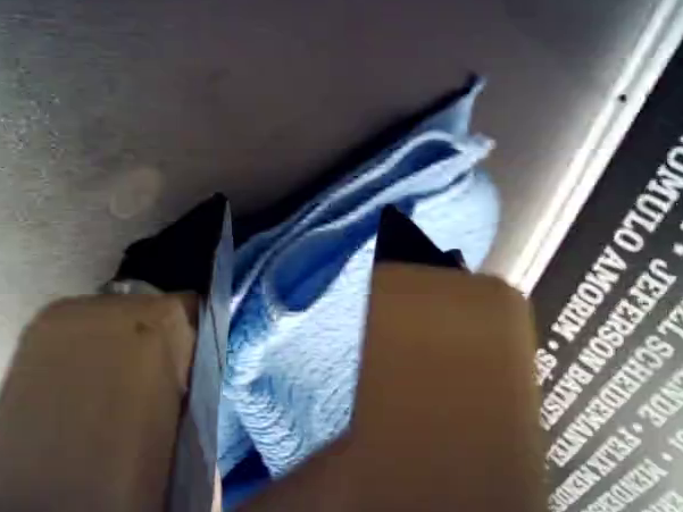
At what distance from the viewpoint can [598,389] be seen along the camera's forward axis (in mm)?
754

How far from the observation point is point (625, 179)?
59.5 centimetres

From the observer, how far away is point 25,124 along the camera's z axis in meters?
0.104

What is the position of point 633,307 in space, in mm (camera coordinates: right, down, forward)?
(317, 56, 662)

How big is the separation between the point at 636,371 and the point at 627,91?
37.0 cm

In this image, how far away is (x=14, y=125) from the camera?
0.103m

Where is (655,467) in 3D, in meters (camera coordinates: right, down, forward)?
(0.391, 0.264, 0.756)

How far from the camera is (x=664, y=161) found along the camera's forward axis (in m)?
0.563

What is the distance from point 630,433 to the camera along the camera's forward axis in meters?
0.755

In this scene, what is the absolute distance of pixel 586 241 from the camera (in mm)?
657

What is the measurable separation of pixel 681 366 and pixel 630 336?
0.058m

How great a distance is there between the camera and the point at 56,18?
0.318 feet

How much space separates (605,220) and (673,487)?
1.229 feet

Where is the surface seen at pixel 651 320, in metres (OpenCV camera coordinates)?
(0.334, 0.070, 0.655)

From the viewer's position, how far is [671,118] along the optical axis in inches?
21.18

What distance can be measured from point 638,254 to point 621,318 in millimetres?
89
